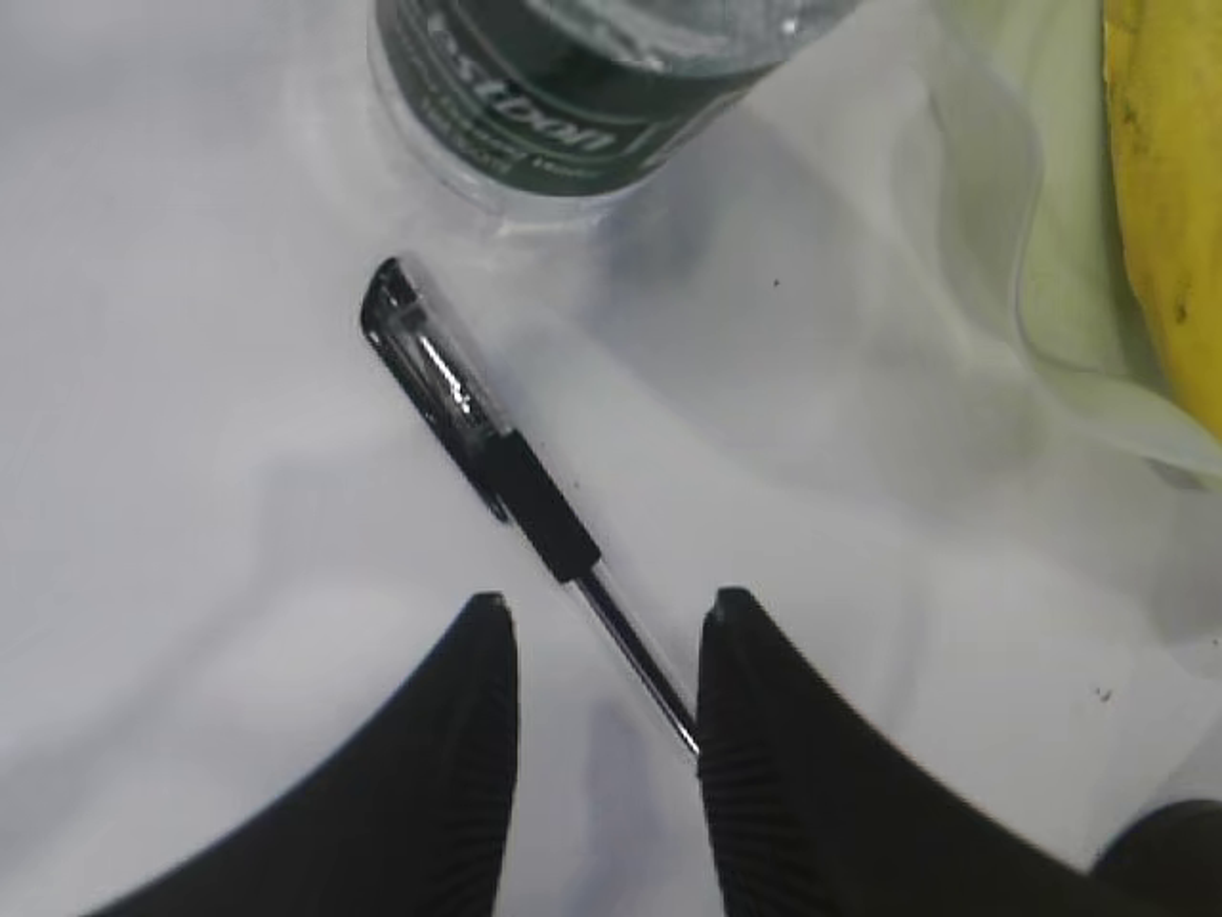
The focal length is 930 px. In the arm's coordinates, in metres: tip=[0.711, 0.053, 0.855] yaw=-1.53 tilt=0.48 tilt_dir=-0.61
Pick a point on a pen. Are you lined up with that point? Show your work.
Pen: at (501, 472)
Where the gripper would land: (496, 537)
Gap right in the image ≈ 0.000 m
Gap up in the image ≈ 0.013 m
Image right, in the arm's axes = (cos(yaw), sin(yaw)) = (cos(-1.53), sin(-1.53)) = (0.041, -0.999)
Image up, in the arm's axes = (-sin(yaw), cos(yaw)) = (0.999, 0.041)
Move = gap right * image right + gap up * image up = 0.000 * (0.041, -0.999) + 0.013 * (0.999, 0.041) = (0.013, 0.001) m
Goal = tip + move = (0.711, 0.053) + (0.013, 0.001) = (0.724, 0.054) m
Length of the move = sqrt(0.013^2 + 0.001^2) = 0.013 m
Lined up (within 0.02 m)? 0.013 < 0.02, so yes
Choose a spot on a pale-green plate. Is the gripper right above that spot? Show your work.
Pale-green plate: at (1039, 268)
Where the gripper would land: (496, 537)
Gap right in the image ≈ 0.131 m
Gap up in the image ≈ 0.057 m
Image right, in the arm's axes = (cos(yaw), sin(yaw)) = (cos(-1.53), sin(-1.53)) = (0.041, -0.999)
Image up, in the arm's axes = (-sin(yaw), cos(yaw)) = (0.999, 0.041)
Move = gap right * image right + gap up * image up = 0.131 * (0.041, -0.999) + 0.057 * (0.999, 0.041) = (0.062, -0.129) m
Goal = tip + move = (0.711, 0.053) + (0.062, -0.129) = (0.773, -0.076) m
Length of the move = sqrt(0.062^2 + (-0.129)^2) = 0.143 m
Lined up (within 0.02 m)? 0.143 >= 0.02, so no
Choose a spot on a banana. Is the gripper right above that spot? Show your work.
Banana: at (1171, 211)
Where the gripper would land: (496, 537)
Gap right in the image ≈ 0.143 m
Gap up in the image ≈ 0.066 m
Image right, in the arm's axes = (cos(yaw), sin(yaw)) = (cos(-1.53), sin(-1.53)) = (0.041, -0.999)
Image up, in the arm's axes = (-sin(yaw), cos(yaw)) = (0.999, 0.041)
Move = gap right * image right + gap up * image up = 0.143 * (0.041, -0.999) + 0.066 * (0.999, 0.041) = (0.072, -0.140) m
Goal = tip + move = (0.711, 0.053) + (0.072, -0.140) = (0.783, -0.087) m
Length of the move = sqrt(0.072^2 + (-0.140)^2) = 0.157 m
Lined up (within 0.02 m)? 0.157 >= 0.02, so no
